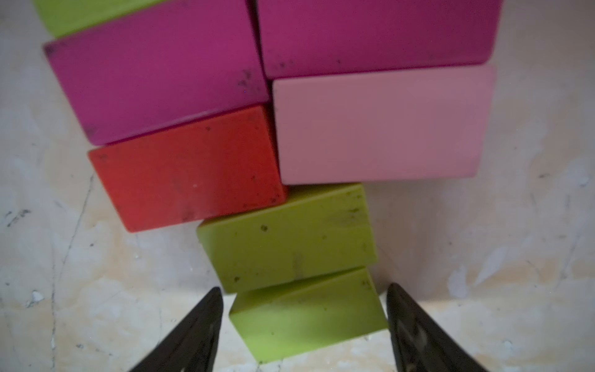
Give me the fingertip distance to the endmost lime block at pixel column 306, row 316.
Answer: 1.2 centimetres.
